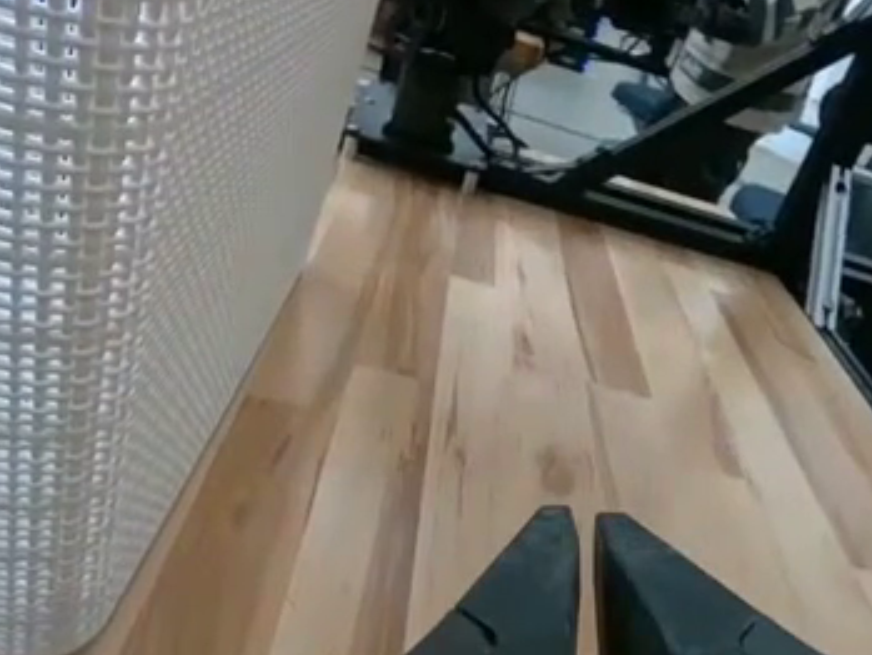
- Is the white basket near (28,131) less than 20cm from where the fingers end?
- Yes
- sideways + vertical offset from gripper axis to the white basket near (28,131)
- 9.8cm left and 5.3cm up
